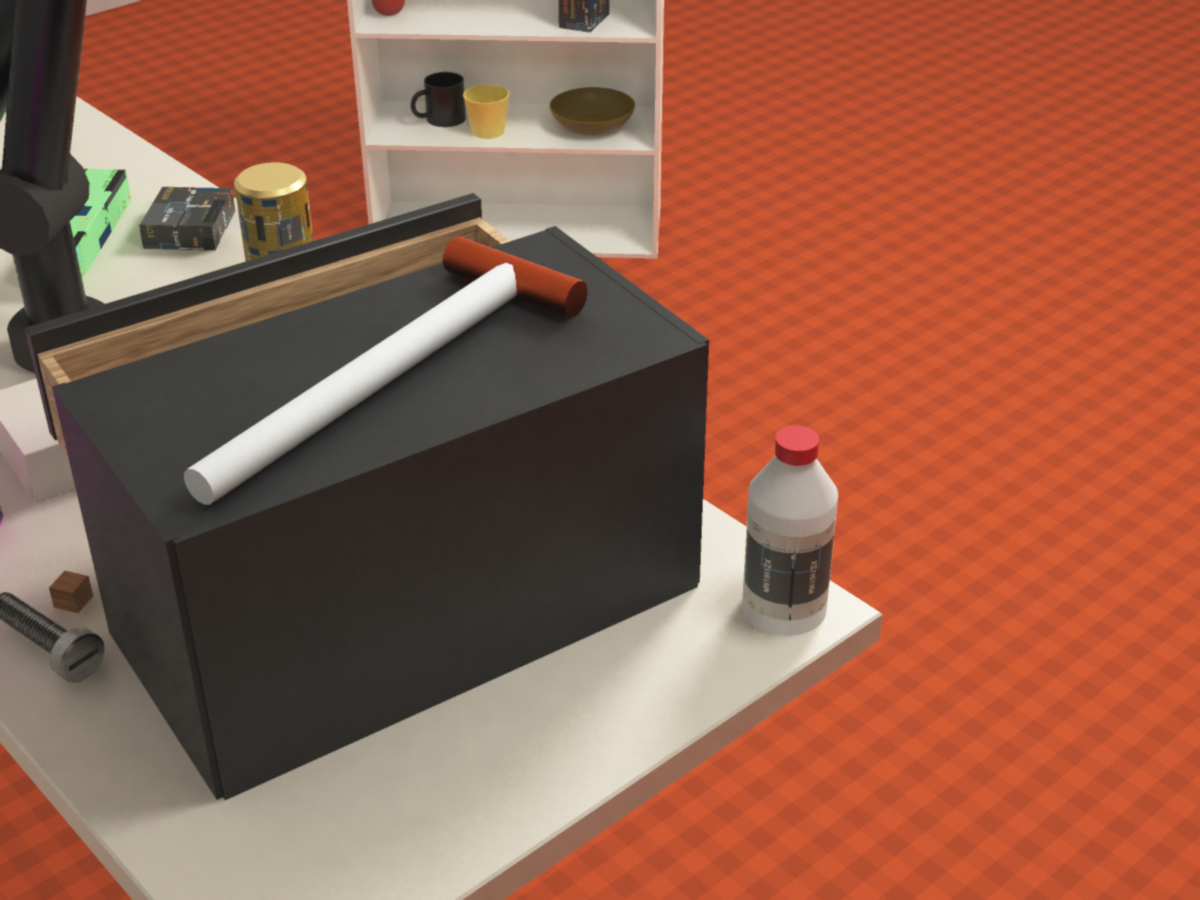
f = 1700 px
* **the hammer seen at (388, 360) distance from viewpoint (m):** 1.1
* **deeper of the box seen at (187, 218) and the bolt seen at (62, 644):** box
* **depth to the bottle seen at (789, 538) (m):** 1.2
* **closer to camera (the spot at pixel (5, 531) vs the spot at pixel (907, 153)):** spot at pixel (5, 531)
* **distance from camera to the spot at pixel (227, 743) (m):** 1.1
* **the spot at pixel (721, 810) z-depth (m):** 2.2
